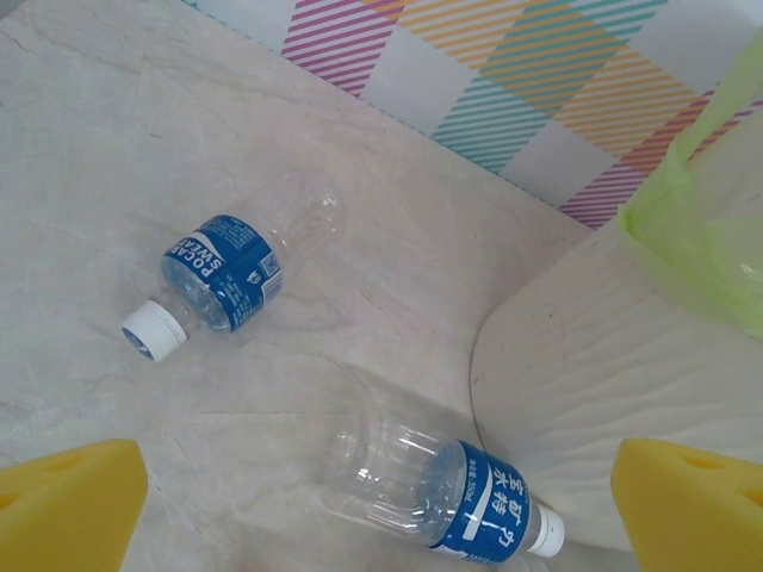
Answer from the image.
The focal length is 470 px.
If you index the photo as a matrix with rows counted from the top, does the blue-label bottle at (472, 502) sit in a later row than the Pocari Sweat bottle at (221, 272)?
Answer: yes
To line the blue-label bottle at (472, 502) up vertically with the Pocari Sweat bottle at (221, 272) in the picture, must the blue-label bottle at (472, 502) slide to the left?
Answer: yes
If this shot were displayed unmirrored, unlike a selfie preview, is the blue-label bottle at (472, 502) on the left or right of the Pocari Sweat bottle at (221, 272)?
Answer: right
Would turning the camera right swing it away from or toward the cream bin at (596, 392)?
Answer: toward
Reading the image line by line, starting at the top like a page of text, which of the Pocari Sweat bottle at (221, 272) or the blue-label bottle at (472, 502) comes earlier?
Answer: the Pocari Sweat bottle
